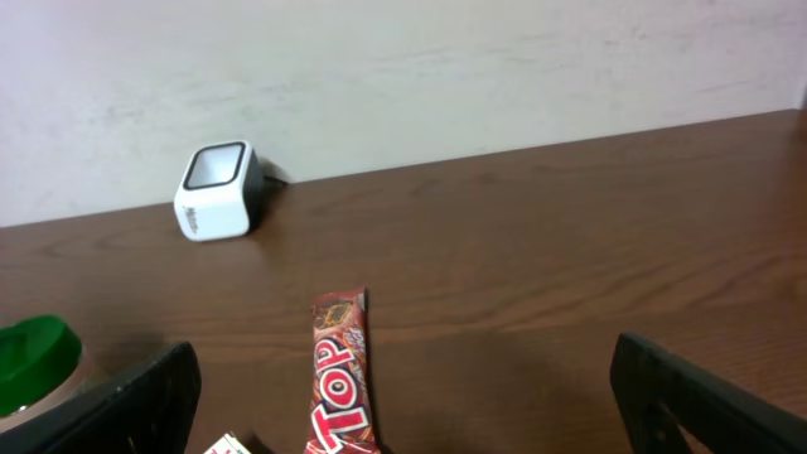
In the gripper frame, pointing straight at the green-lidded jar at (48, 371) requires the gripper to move down.
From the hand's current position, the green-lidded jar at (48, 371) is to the left.
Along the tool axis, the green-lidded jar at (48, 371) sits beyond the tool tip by 11.5 centimeters.
